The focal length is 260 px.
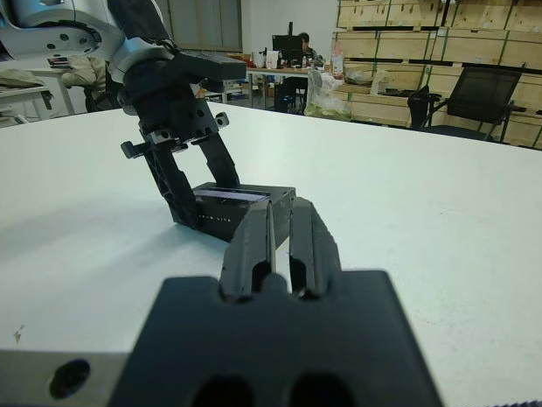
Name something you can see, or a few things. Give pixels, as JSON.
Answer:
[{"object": "seated person", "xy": [305, 45]}, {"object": "lid", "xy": [242, 204]}]

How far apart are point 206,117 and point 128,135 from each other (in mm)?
395

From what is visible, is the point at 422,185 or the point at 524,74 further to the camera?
the point at 524,74

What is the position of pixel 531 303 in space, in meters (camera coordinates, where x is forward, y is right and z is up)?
(0.170, 0.187, -0.071)

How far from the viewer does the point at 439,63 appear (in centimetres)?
237.4

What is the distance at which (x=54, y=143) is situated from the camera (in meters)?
0.502

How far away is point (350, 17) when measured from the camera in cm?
280.2

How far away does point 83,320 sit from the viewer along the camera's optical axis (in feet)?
0.532

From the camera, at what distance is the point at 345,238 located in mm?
240

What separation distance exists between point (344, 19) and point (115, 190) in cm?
332.7

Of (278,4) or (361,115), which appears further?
(278,4)

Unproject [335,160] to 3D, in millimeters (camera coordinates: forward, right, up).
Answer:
(432, 107, 71)

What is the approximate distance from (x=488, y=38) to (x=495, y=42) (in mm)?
68

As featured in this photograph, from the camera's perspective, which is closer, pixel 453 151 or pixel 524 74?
pixel 453 151

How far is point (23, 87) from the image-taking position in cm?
128.0

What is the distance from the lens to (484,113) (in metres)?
1.971

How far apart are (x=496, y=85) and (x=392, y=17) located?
1249 millimetres

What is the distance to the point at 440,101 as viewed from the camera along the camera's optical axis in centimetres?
218.3
